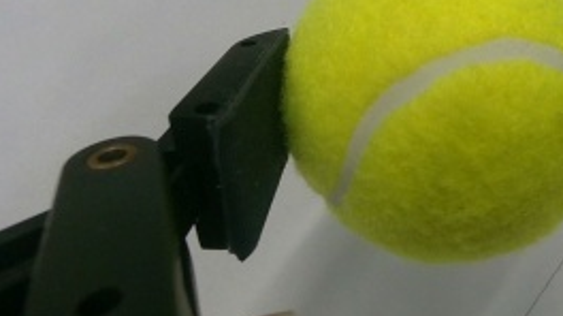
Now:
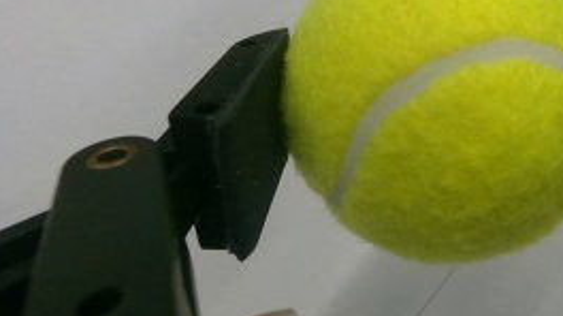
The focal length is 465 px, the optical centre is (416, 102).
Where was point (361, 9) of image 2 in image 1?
moved
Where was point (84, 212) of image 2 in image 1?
on the gripper
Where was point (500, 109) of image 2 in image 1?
moved
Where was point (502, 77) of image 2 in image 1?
moved
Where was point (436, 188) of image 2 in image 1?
moved
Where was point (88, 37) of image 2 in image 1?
out of view
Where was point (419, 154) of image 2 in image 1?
moved
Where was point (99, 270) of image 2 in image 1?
on the gripper
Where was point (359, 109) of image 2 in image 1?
moved
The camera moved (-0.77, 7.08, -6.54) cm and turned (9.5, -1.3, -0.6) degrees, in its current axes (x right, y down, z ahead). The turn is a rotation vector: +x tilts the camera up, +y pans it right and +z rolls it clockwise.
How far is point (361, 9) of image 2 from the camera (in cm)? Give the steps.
Same point in image 1: it moved, so can't triangulate
Depth ≈ 6.6 cm
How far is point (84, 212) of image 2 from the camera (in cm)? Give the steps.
Same point in image 1: it moves with the camera, so can't triangulate
Depth ≈ 6.1 cm
